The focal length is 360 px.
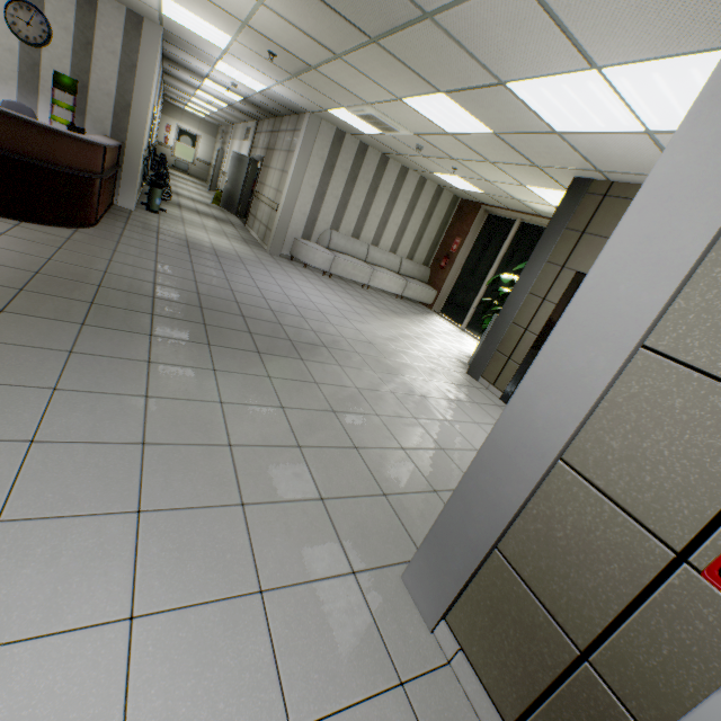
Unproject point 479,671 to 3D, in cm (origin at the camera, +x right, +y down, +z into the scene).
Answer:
(51, 135, 156)

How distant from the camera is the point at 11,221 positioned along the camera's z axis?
176 inches

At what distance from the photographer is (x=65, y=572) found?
1412 mm

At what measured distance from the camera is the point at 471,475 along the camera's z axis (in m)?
1.70

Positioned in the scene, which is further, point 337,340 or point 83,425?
point 337,340

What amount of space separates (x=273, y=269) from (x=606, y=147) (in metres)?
5.93

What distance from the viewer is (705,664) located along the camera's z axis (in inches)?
39.5

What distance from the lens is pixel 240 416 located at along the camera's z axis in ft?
8.95

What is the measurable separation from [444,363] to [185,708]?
5591 mm

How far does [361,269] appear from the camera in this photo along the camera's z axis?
960cm

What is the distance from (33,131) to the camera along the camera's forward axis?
4234 mm

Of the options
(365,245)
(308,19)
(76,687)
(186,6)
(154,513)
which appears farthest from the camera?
(365,245)

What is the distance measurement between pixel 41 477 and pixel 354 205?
9.26m

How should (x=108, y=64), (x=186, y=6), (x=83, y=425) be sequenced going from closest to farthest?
1. (x=83, y=425)
2. (x=186, y=6)
3. (x=108, y=64)

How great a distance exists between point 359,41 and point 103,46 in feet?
18.2

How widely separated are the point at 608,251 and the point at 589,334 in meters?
0.31

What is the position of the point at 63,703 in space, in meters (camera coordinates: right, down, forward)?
(-0.91, 1.05, 1.11)

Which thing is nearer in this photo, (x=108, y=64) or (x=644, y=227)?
(x=644, y=227)

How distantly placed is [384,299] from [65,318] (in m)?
7.57

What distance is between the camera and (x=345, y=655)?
60.4 inches

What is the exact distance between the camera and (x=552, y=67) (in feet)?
9.70

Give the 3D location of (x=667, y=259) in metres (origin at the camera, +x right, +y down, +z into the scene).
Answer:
(1.01, -0.33, 1.19)

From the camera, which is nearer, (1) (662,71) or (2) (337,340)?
(1) (662,71)
